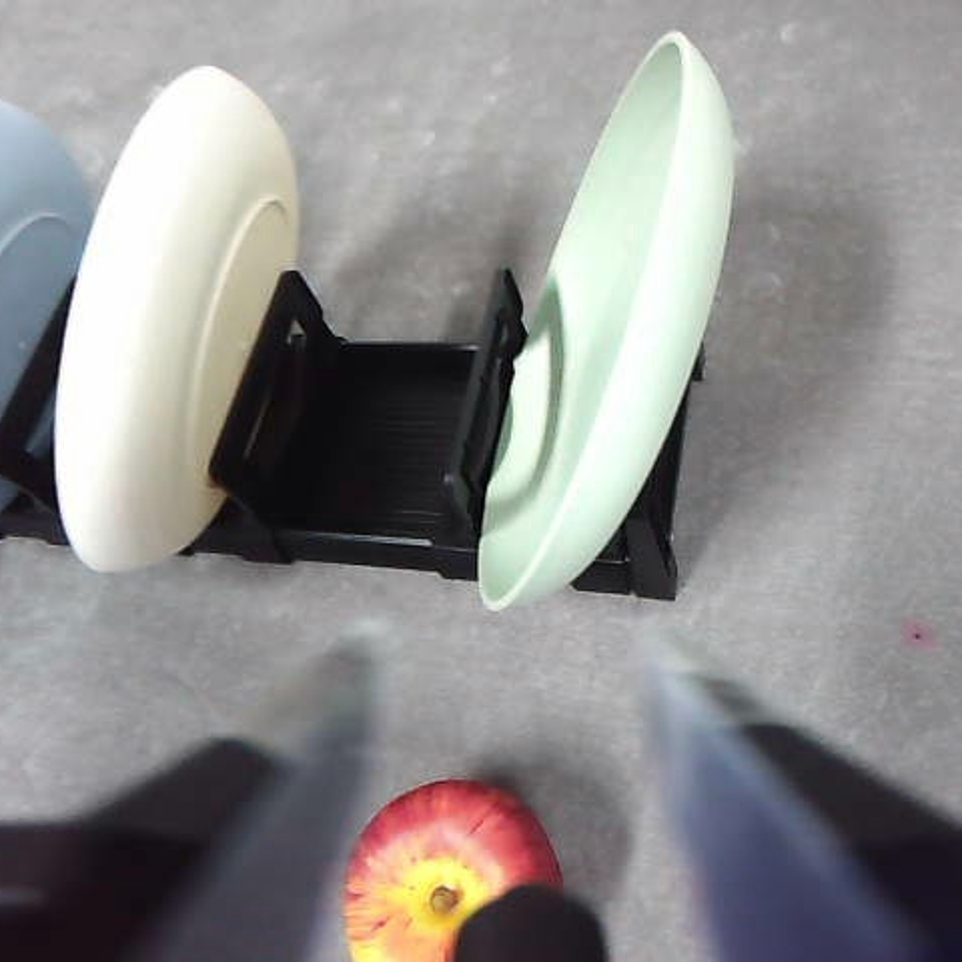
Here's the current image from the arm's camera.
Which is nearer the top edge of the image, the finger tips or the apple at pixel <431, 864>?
The finger tips.
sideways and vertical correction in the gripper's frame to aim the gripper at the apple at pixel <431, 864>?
Left: 2.6 cm; down: 14.6 cm.
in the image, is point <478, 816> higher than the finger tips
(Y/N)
N.
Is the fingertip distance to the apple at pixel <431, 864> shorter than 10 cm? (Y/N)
N.
